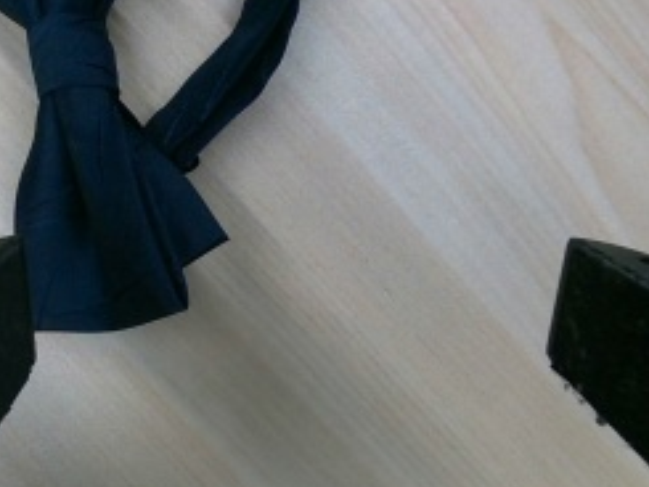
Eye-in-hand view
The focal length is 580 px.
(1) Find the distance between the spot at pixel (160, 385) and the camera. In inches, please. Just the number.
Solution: 5.8
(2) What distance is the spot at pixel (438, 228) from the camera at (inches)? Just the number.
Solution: 6.6
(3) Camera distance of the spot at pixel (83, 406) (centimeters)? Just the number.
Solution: 14.3
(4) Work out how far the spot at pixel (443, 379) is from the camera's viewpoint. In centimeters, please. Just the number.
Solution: 17.0
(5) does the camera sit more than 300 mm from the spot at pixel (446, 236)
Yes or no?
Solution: No.
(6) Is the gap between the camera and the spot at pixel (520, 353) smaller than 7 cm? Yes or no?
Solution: No.
